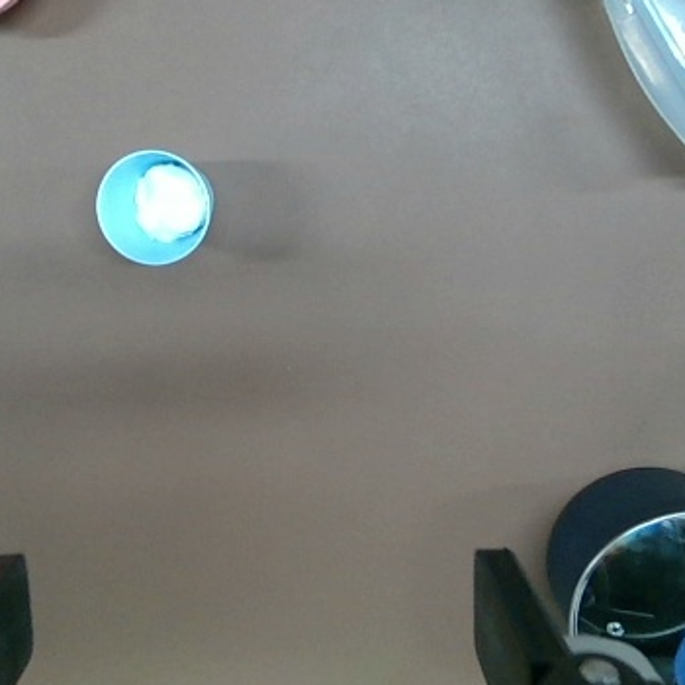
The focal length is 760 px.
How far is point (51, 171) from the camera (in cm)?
58.2
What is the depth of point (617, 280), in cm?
57.8
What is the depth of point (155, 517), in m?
0.632
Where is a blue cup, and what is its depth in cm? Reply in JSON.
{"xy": [153, 202], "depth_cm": 58.0}
